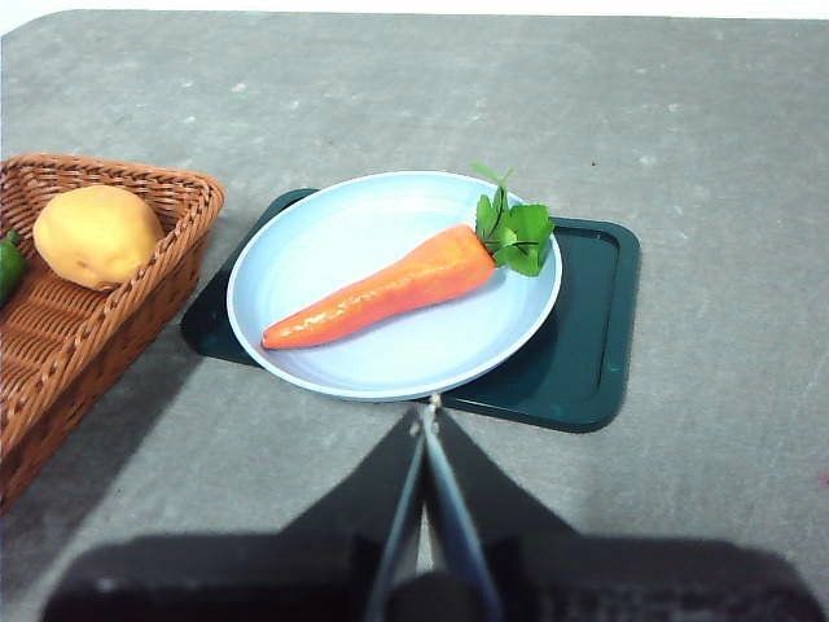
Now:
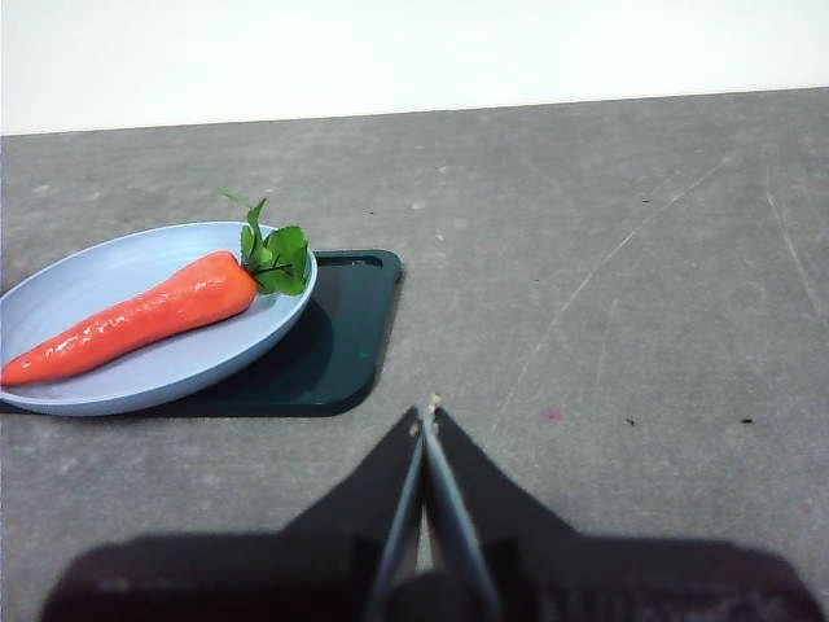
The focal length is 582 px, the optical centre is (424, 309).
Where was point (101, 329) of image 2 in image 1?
[353, 304]
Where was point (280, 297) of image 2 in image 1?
[510, 273]
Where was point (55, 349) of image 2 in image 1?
[312, 319]
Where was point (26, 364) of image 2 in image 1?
[286, 332]
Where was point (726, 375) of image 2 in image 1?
out of view
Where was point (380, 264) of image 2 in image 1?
[616, 245]
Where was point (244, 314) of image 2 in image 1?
[479, 291]
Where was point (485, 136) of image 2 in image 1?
[721, 62]
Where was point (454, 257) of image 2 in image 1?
[697, 241]
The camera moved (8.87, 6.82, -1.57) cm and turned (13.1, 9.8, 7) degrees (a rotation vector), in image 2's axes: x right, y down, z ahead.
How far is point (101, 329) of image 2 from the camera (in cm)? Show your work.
In image 1: (353, 304)
Lens distortion: small
Without the rotation = (353, 304) rotated by (-13.1, -9.8, -7) degrees = (254, 457)
Disparity in x = 254 - 101 = 153 px
Pixels from centre = 254 - 424 = -170 px
Depth = (focal length * move right - pixels from centre * move ahead) / disparity = (582 * 8.87 - (-170) * (-1.57)) / 153 = (5162.34 - 266.9) / 153 = 4895.44 / 153 = 32.0 cm
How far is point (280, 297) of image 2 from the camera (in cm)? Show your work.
In image 1: (510, 273)
Lens distortion: small
Without the rotation = (510, 273) rotated by (-13.1, -9.8, -7) degrees = (413, 403)
Disparity in x = 413 - 280 = 133 px
Pixels from centre = 413 - 424 = -11 px
Depth = (focal length * move right - pixels from centre * move ahead) / disparity = (582 * 8.87 - (-11) * (-1.57)) / 133 = (5162.34 - 17.27) / 133 = 5145.07 / 133 = 38.7 cm
